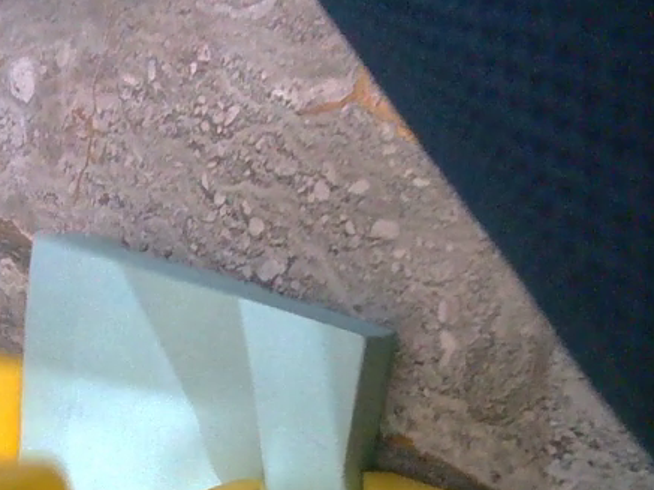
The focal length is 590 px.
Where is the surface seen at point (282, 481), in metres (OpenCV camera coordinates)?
(-0.007, 0.037, 0.089)

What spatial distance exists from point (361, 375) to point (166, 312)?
0.037 m

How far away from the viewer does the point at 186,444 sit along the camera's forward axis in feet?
0.321

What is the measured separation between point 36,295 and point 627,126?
4.22 inches

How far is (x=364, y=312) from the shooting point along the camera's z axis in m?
0.091

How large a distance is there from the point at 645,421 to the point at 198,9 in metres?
0.094

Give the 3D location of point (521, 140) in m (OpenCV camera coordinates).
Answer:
(0.025, -0.013, 0.076)

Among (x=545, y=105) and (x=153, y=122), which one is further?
(x=153, y=122)

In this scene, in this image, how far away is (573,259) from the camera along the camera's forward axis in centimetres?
7.4

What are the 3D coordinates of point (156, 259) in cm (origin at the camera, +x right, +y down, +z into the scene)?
(-3.2, 0.3, 11.0)

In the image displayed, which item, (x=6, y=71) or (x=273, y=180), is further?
(x=6, y=71)

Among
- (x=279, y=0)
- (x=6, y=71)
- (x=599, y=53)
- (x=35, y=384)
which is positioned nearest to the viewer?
(x=599, y=53)

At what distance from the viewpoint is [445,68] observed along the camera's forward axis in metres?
0.081

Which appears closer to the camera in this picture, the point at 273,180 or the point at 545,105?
the point at 545,105

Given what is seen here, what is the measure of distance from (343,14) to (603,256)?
50 mm

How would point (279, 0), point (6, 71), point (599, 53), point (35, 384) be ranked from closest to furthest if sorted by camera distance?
point (599, 53)
point (279, 0)
point (35, 384)
point (6, 71)

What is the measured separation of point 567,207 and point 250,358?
0.164ft

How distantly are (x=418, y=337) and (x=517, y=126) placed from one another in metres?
0.032

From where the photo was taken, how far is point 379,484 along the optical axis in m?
0.084

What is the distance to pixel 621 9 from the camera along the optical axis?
70 millimetres

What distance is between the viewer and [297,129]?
3.75 inches

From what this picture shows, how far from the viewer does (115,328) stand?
0.105 meters

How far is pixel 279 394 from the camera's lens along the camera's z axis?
0.288 ft
